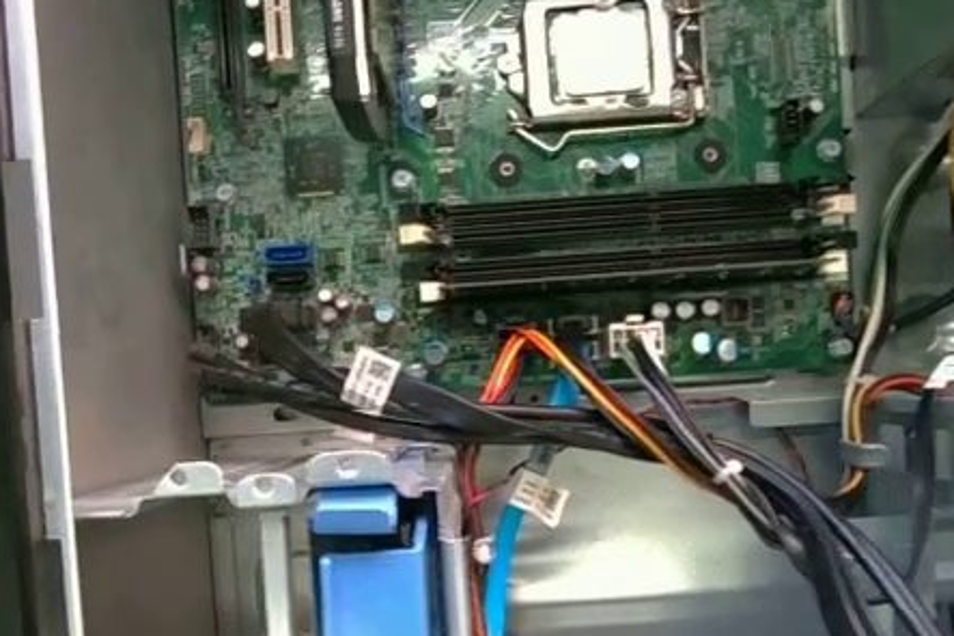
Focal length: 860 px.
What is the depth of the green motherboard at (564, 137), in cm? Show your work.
Actual size ≈ 24.6 cm
Endpoints: (184, 137), (845, 137)
Size in the image = 845 - 184 = 661 px
Depth = focal length · actual size / size in the image = 860 · 24.6 / 661 = 32.0 cm
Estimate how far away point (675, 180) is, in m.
0.315
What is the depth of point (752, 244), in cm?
30.7
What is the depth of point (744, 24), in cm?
31.4
